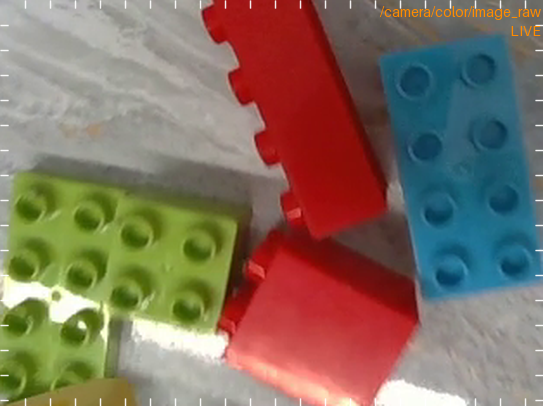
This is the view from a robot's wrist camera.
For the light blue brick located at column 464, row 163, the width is 31 millimeters.
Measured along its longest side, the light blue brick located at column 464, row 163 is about 63 millimeters.
